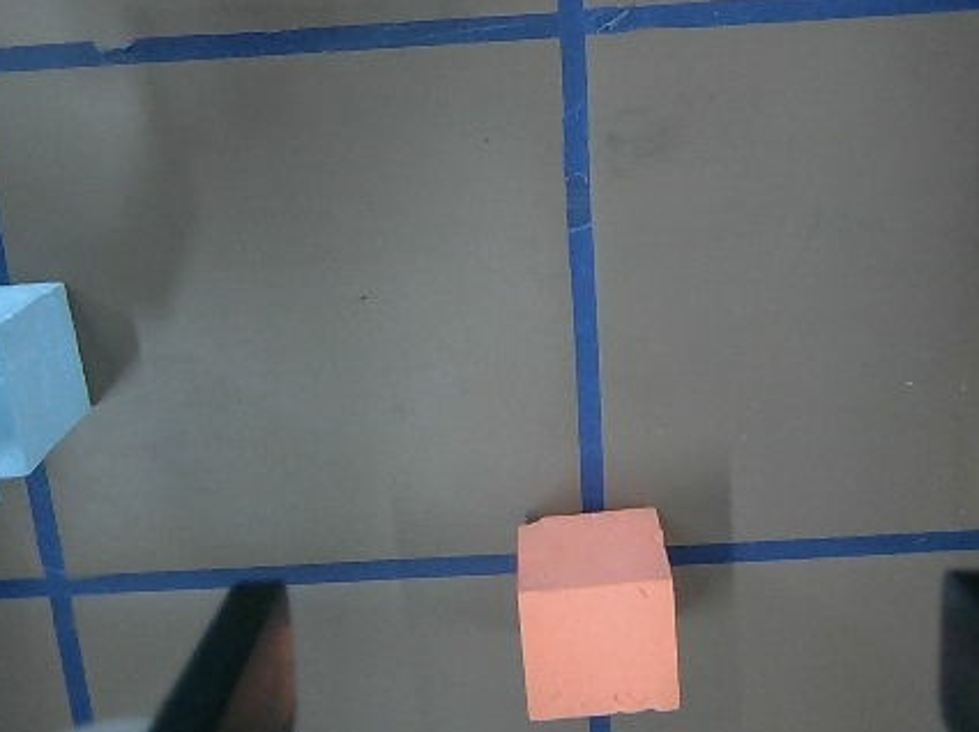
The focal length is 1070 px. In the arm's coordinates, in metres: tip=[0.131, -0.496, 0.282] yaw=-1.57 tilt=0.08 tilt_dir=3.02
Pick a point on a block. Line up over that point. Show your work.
Block: pixel (600, 634)
Where the gripper would land: (566, 223)
Offset right in the picture ≈ 0.009 m
Offset up in the picture ≈ -0.155 m
Picture right, in the arm's axes = (cos(yaw), sin(yaw)) = (cos(-1.57), sin(-1.57)) = (0.001, -1.000)
Picture up, in the arm's axes = (-sin(yaw), cos(yaw)) = (1.000, 0.001)
Move = offset right · picture right + offset up · picture up = 0.009 · (0.001, -1.000) + (-0.155) · (1.000, 0.001) = (-0.155, -0.009) m
Goal = tip + move = (0.131, -0.496) + (-0.155, -0.009) = (-0.024, -0.505) m
Length of the move = √((-0.155)² + (-0.009)²) = 0.155 m
Lined up before moving (within 0.02 m)? 0.155 ≥ 0.02, so no
